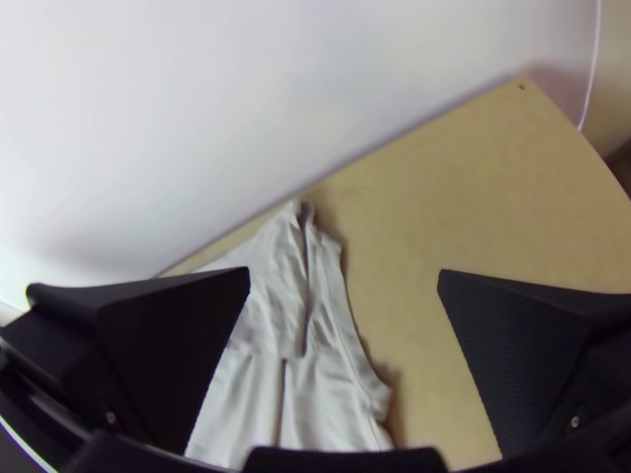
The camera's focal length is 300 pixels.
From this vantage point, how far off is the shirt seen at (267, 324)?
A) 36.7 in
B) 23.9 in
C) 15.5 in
C
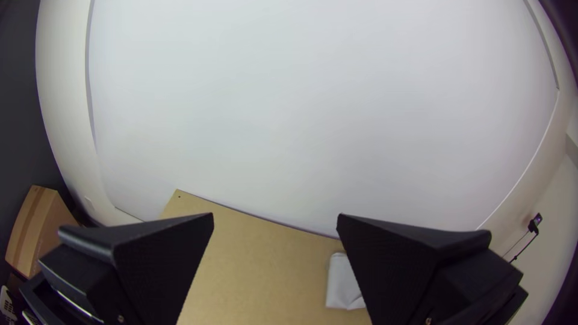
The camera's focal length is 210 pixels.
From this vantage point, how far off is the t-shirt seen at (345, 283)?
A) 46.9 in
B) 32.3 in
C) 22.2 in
C
